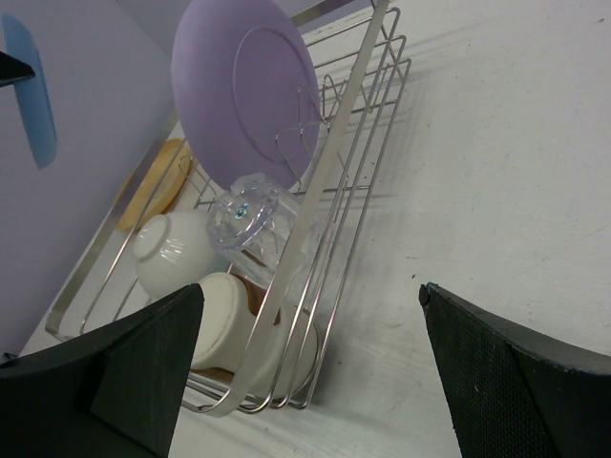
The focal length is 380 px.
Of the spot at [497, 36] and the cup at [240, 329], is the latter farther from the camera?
no
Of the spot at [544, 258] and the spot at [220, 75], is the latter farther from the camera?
yes
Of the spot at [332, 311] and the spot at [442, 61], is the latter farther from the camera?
yes
